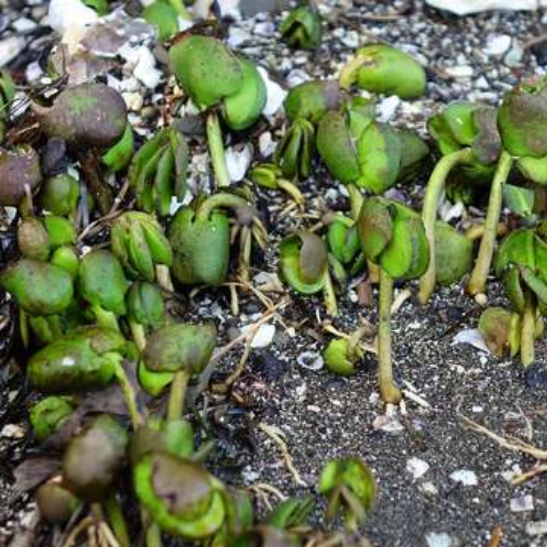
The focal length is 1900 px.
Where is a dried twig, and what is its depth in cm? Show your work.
Location: (283, 450)
Edges: (263, 423), (303, 485)
Size in pixels = √((303 - 263)² + (485 - 423)²) = 74 px
True size ≈ 2.1 cm
Depth = focal length · true size / size in pixels = 1900 · 2.1 / 74 = 53.9 cm
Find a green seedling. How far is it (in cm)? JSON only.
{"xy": [528, 149], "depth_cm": 54.7}
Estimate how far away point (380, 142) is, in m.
0.554
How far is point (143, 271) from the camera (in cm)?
53.4
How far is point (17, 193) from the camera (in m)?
0.539
